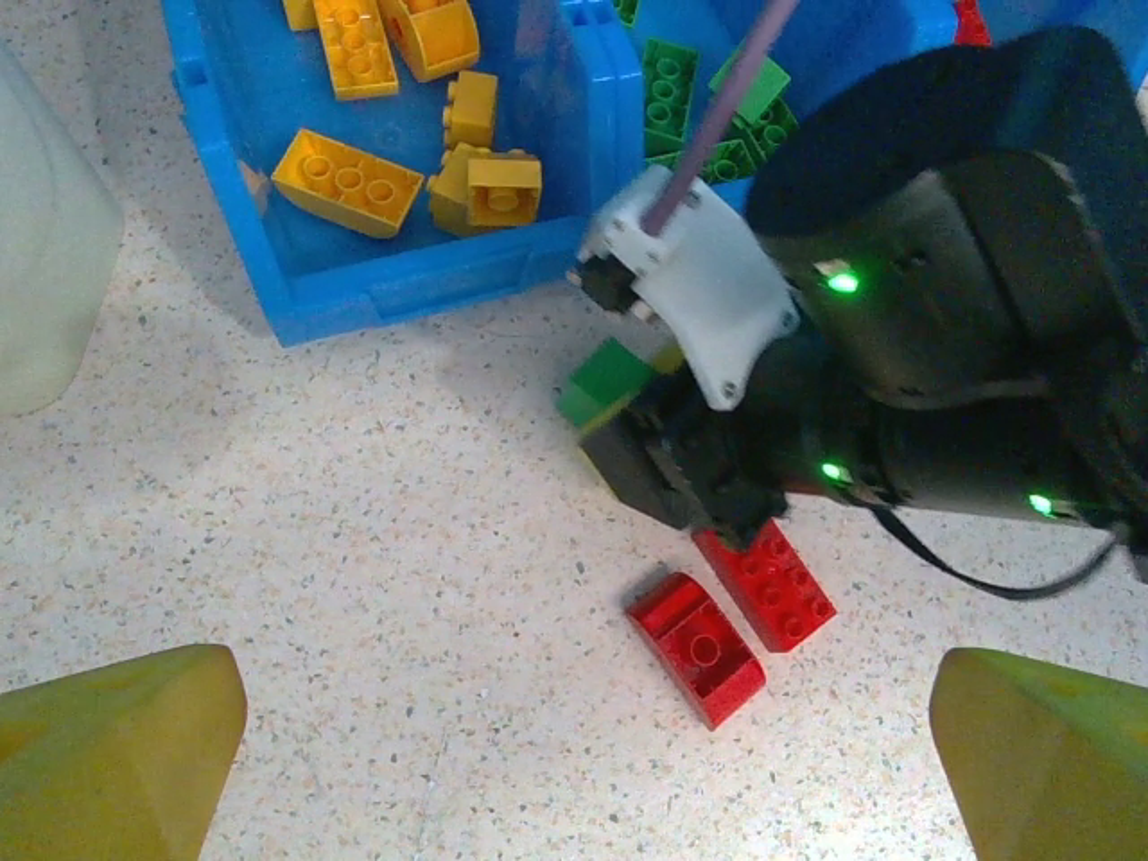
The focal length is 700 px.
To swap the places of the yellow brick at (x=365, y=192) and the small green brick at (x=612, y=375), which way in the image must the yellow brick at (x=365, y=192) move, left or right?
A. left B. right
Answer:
B. right
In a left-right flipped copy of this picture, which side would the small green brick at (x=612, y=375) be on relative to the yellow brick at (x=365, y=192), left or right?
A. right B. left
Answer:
B. left
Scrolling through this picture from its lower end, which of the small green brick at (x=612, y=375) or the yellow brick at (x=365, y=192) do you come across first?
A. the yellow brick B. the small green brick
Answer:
B. the small green brick
